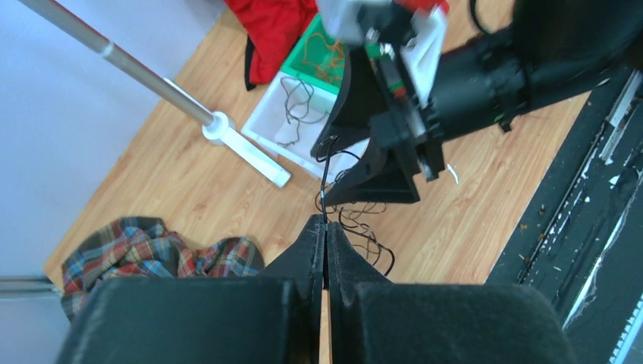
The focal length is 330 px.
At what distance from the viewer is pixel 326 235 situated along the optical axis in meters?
0.120

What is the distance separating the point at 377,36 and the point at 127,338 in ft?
0.470

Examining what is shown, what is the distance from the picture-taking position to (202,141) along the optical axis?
63.7 centimetres

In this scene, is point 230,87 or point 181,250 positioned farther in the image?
point 230,87

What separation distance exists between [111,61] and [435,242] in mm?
493

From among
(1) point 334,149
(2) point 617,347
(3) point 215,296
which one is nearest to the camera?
(3) point 215,296

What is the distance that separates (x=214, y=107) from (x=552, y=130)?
58.8 cm

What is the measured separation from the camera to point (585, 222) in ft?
1.434

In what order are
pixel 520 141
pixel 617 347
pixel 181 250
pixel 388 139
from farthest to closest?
1. pixel 181 250
2. pixel 520 141
3. pixel 617 347
4. pixel 388 139

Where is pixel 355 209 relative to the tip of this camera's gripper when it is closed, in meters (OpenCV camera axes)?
(0.045, 0.020, 0.375)

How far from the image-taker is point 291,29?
610 millimetres

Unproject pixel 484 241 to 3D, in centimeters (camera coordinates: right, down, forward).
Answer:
(22.3, 8.0, 46.4)

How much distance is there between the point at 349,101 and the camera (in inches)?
9.40

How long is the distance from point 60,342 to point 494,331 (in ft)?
2.533

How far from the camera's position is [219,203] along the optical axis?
59.1 centimetres

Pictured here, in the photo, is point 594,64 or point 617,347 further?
point 617,347

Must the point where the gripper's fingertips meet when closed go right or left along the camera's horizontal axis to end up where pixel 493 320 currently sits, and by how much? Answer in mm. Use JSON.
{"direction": "right", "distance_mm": 17}

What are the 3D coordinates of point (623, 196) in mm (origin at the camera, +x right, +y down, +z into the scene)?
(396, 14, 433)

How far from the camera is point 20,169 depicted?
54.6cm

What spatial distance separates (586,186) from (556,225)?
0.069 meters

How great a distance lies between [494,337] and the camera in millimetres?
31

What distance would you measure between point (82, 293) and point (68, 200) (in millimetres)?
237

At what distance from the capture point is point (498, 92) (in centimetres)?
18.8

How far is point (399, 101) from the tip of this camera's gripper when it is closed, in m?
0.082

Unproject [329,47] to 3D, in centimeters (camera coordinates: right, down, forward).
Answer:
(0.4, -24.3, 57.5)

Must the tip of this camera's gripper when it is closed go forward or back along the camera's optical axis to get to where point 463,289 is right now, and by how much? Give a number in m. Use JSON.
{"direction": "back", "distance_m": 0.115}
